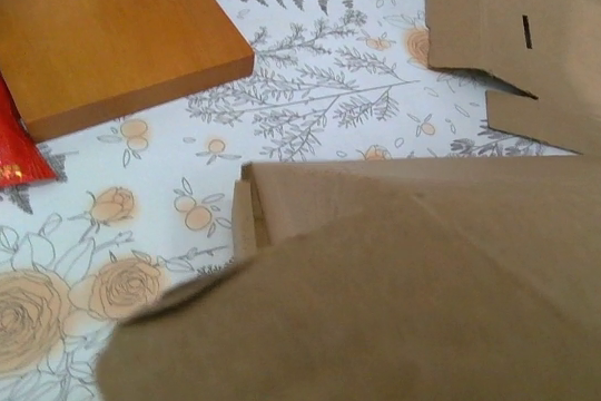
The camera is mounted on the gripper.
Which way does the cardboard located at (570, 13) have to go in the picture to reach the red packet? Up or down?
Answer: Down.
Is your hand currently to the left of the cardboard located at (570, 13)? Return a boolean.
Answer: True
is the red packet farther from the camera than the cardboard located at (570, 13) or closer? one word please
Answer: Closer.
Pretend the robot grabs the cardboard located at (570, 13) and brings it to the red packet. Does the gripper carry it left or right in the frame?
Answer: Left.
